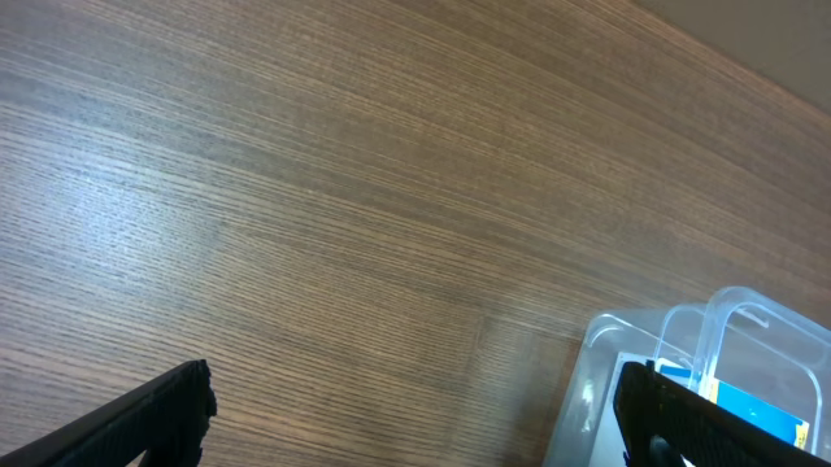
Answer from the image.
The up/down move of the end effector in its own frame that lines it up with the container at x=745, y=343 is 7.9 cm down.
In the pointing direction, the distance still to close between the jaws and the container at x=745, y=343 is 10.5 cm.
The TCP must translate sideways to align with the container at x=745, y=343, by 17.7 cm right.
